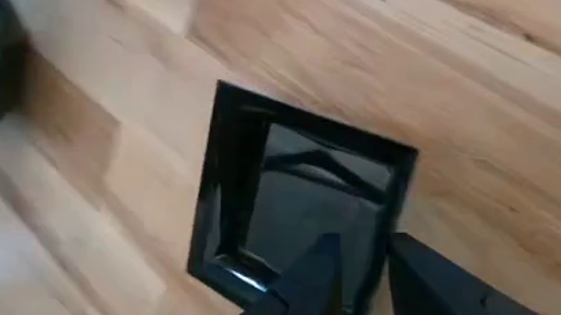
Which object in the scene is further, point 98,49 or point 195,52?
point 98,49

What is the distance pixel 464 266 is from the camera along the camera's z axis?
0.11m

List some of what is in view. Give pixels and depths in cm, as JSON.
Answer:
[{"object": "square plate", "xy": [298, 234], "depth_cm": 12.9}]

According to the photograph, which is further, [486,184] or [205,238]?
[205,238]

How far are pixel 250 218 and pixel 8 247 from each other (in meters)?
0.18

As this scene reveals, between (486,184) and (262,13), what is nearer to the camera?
(486,184)

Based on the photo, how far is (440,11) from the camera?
106 millimetres

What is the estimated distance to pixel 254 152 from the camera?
13.3 centimetres

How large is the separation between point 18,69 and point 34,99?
0.02 metres

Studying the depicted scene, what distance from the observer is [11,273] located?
256 millimetres

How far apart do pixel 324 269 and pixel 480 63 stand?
61mm

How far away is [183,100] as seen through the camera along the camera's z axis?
16.3cm

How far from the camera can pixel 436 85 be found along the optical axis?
108 mm

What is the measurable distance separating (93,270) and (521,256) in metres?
0.18

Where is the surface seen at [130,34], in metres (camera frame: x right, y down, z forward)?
(-0.056, -0.047, 0.177)

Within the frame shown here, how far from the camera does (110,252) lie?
19.8 cm

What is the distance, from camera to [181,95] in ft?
0.54

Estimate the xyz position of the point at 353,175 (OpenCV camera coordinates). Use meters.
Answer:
(0.020, 0.005, 0.117)
